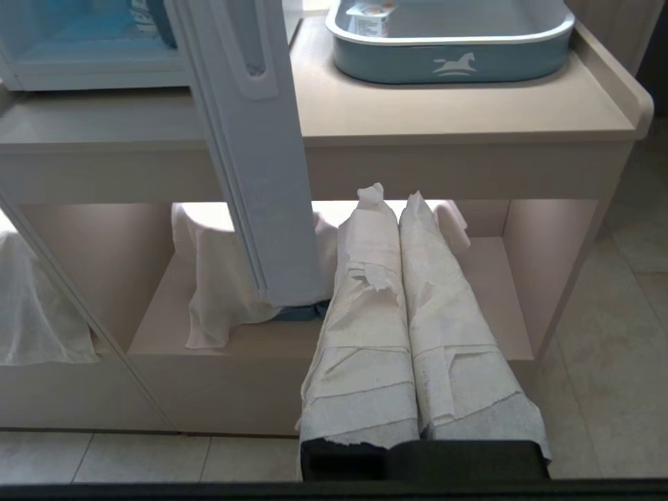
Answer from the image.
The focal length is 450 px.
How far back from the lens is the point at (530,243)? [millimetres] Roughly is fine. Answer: 882 millimeters
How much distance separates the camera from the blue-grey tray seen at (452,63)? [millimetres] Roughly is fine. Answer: 594 millimeters
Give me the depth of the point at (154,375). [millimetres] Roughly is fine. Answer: 1004 millimeters
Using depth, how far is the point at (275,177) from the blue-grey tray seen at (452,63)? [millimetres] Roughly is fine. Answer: 440 millimeters
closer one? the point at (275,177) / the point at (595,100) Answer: the point at (275,177)
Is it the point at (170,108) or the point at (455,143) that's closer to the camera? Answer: the point at (455,143)
